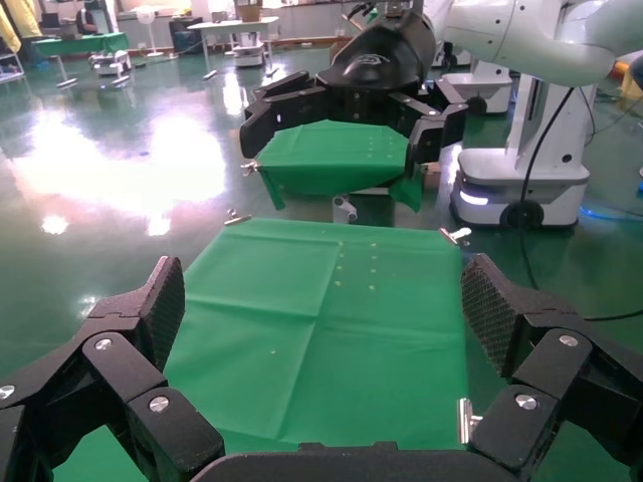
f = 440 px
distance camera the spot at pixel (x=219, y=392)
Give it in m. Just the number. 0.660
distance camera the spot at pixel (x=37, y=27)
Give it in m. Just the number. 4.660
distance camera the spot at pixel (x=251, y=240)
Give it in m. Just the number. 1.005
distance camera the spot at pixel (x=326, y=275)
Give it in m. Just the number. 0.903
